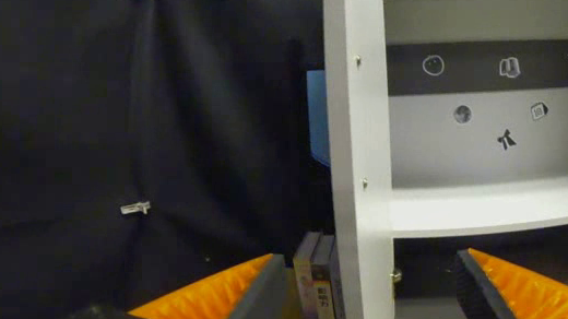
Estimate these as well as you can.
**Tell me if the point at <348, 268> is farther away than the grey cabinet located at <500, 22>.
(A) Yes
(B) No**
(B) No

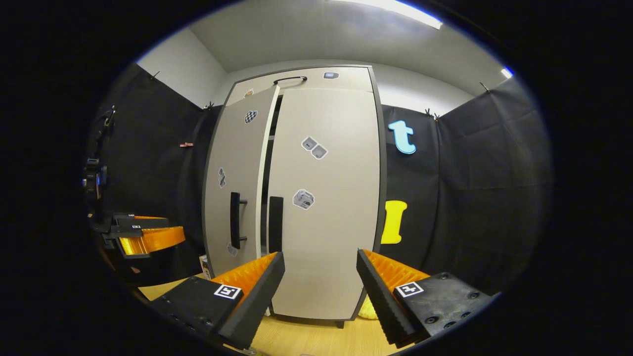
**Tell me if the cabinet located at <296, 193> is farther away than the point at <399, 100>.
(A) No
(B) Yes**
(A) No

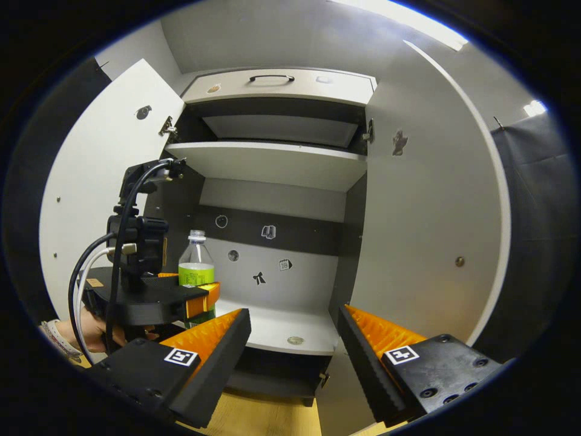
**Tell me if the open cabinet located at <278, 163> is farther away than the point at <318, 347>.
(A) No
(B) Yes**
(B) Yes

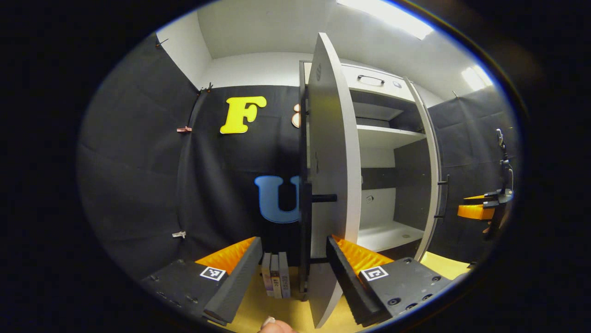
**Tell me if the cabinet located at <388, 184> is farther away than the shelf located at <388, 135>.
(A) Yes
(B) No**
(A) Yes

